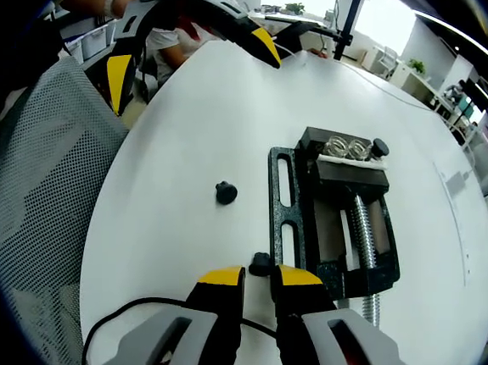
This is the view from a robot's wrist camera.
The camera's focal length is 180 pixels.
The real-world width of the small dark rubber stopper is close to 1.5 cm.
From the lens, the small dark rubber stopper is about 12.2 cm away.
